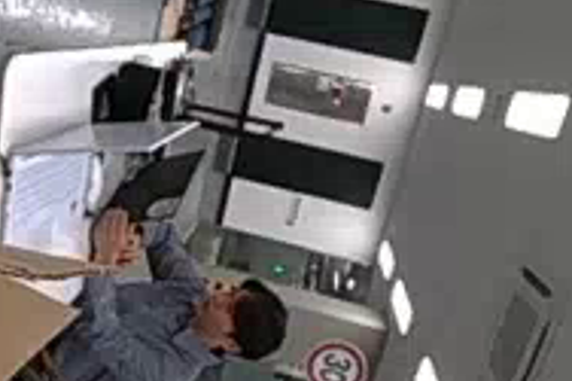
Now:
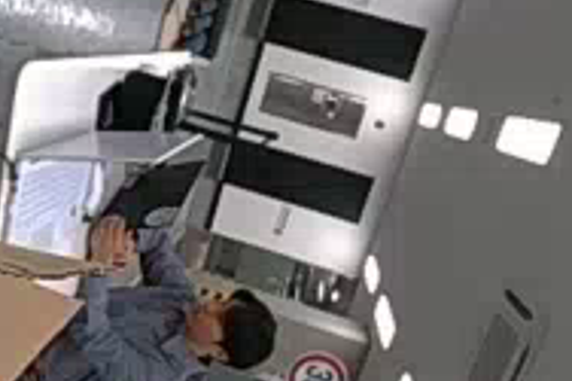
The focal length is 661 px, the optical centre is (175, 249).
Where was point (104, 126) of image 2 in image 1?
[100, 119]
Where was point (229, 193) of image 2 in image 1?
[238, 186]
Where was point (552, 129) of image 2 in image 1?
[560, 102]
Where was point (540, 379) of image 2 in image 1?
[561, 356]
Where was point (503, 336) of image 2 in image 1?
[522, 315]
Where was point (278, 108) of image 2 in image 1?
[283, 98]
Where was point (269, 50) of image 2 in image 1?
[270, 40]
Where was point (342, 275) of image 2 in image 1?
[356, 263]
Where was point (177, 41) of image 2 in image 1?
[176, 34]
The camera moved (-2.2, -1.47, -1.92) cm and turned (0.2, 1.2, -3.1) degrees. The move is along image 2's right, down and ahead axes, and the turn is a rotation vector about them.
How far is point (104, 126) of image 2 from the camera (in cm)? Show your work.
Same point in image 1: (100, 119)
Lens distortion: small
With the camera's turn undone = (100, 119) rotated by (-0.2, -1.2, 3.1) degrees = (93, 117)
Shift in x = 93 - 104 = -11 px
Pixels from centre = 93 - 175 = -82 px
Depth = (focal length × move right - pixels from centre × move ahead) / shift = (661 × (-2.2) - (-82) × (-1.92)) / (-11) = (-1454.2 - 157.44) / (-11) = -1611.64 / (-11) = 146.5 cm
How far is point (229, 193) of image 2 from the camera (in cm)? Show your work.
Same point in image 1: (238, 186)
Lens distortion: small
With the camera's turn undone = (238, 186) rotated by (-0.2, -1.2, 3.1) degrees = (227, 192)
Shift in x = 227 - 229 = -2 px, too small to triangulate
Estimated depth ≈ 1054.7 cm
